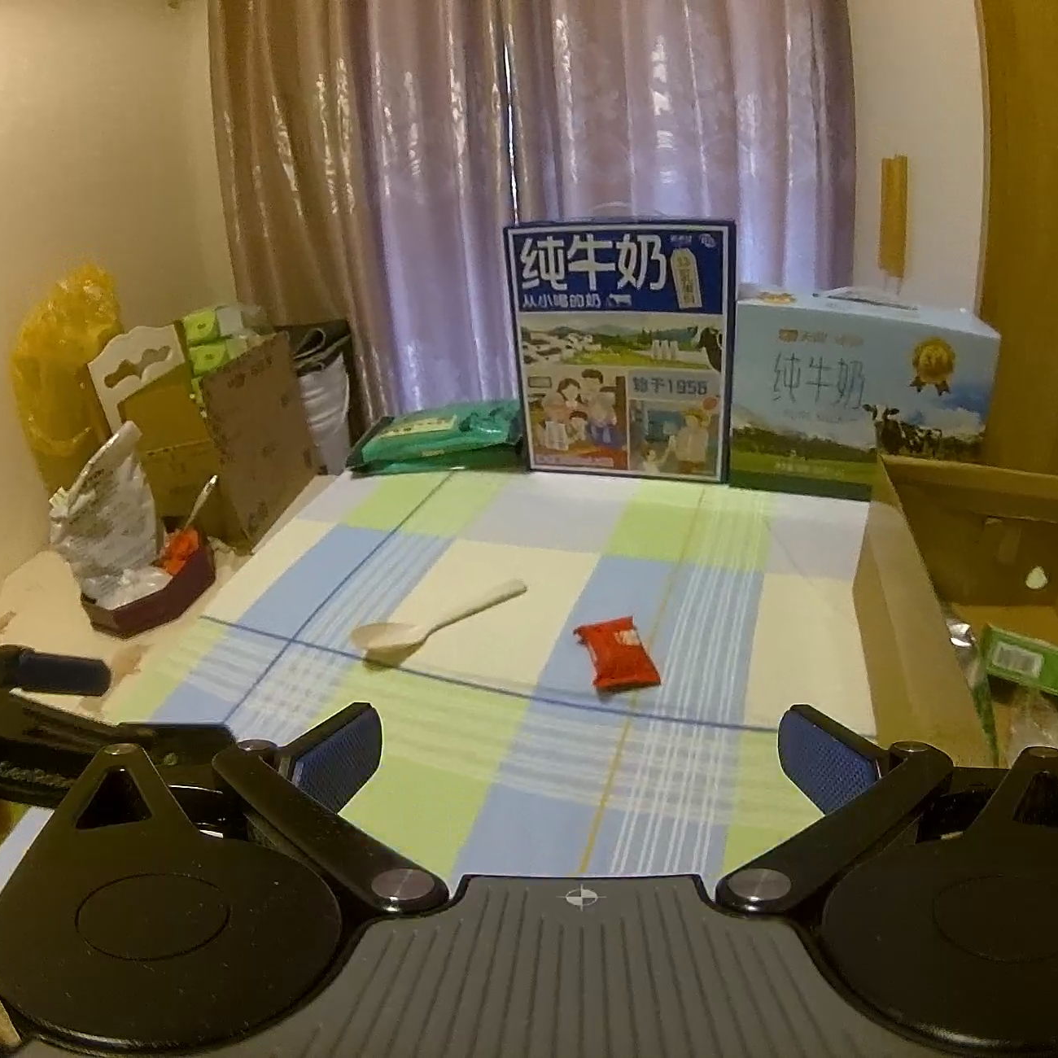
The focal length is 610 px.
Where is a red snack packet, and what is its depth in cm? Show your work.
Position in the image: (617, 653)
Opposite edges: (592, 665), (644, 646)
Size in pixels = √((644 − 592)² + (665 − 646)²) = 55 px
Physical size ≈ 3.9 cm
Distance from the camera = focal length × physical size / size in pixels = 610 × 3.9 / 55 = 43.3 cm
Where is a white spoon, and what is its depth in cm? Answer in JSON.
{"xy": [431, 624], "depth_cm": 48.2}
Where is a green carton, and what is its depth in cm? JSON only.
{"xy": [1051, 664], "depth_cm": 32.7}
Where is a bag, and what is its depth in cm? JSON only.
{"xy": [110, 518], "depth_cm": 95.6}
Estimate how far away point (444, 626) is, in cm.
48.6
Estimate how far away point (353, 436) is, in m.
1.748
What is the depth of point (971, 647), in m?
0.347
